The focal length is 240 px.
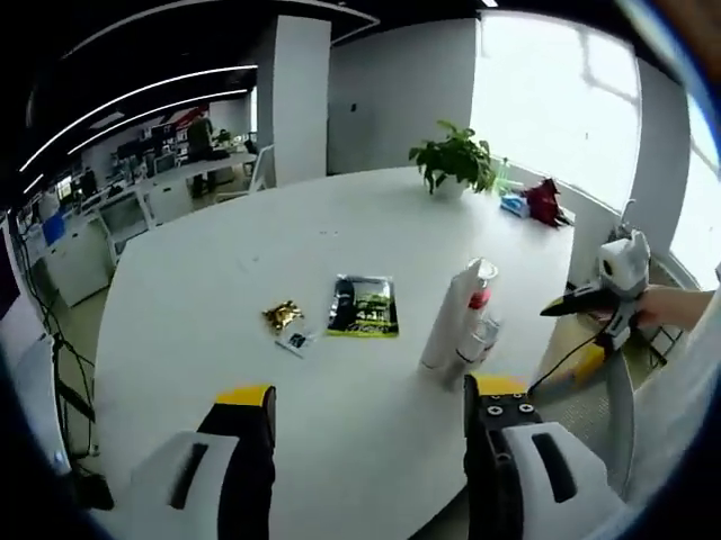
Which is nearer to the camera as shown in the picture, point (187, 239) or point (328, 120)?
point (187, 239)

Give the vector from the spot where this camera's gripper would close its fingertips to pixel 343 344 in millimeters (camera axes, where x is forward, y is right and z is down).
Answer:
(238, -32, 68)

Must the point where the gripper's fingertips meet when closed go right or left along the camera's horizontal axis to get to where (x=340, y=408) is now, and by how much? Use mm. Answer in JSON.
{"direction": "left", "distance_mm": 29}

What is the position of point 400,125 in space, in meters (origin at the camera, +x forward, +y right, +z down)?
(2.548, 0.439, -1.794)

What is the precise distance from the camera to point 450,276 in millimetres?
521

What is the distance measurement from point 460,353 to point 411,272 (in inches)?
11.37

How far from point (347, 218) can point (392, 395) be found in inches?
22.96

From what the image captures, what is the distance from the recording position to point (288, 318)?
1.306ft

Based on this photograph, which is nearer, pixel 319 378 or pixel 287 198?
pixel 319 378

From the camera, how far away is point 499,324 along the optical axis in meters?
0.250

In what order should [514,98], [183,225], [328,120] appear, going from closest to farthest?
1. [183,225]
2. [514,98]
3. [328,120]

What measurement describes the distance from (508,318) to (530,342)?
70 millimetres

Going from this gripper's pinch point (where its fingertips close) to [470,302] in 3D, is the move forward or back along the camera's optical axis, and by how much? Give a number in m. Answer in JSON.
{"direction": "forward", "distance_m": 0.141}

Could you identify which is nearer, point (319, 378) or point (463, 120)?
point (319, 378)

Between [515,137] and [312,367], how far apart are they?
8.255ft

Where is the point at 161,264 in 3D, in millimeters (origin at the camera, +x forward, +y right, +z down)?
(509, -597, -14)

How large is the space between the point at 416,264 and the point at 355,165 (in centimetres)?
322.1

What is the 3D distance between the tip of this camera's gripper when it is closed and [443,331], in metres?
0.157

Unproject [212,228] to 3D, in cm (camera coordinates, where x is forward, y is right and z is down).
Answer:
(68.9, -52.4, -14.0)

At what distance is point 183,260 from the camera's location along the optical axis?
1.744 ft

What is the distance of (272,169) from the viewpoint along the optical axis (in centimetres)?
253.5

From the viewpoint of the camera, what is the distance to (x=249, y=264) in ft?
1.732

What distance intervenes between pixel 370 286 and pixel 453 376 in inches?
9.78

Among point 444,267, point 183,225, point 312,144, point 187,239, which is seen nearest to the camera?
point 444,267

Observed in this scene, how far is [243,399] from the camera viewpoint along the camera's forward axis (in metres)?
0.085

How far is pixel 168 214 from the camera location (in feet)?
5.252

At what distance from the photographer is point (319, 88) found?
7.414 feet
